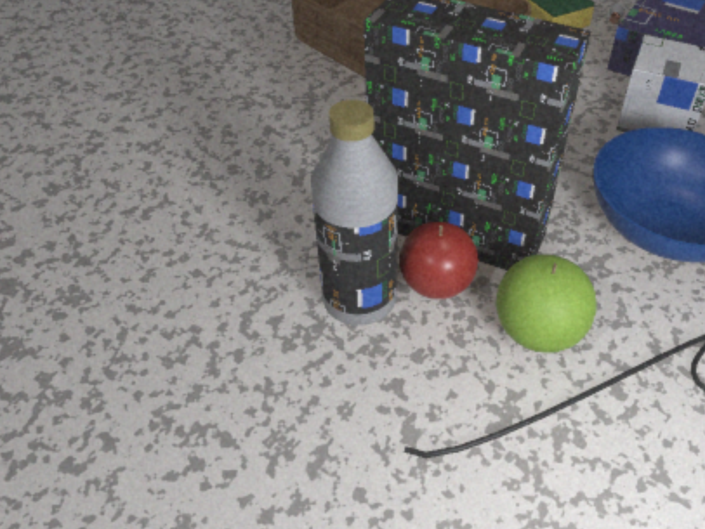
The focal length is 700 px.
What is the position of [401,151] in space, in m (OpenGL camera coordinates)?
(0.042, 0.095, -0.578)

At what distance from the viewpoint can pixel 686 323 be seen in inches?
22.55

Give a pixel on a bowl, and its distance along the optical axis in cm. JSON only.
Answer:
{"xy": [683, 193], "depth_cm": 66.8}

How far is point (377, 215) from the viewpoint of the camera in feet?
1.633

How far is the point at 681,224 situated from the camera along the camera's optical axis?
643 mm

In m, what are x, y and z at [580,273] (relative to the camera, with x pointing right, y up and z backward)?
(0.176, -0.007, -0.528)

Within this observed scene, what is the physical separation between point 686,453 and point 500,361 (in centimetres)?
14.9

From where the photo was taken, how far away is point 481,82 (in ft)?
1.615

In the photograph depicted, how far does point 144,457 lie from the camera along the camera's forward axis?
52.0 centimetres

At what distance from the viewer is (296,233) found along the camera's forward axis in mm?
661

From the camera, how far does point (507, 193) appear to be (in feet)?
1.820

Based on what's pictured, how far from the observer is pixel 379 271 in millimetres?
543
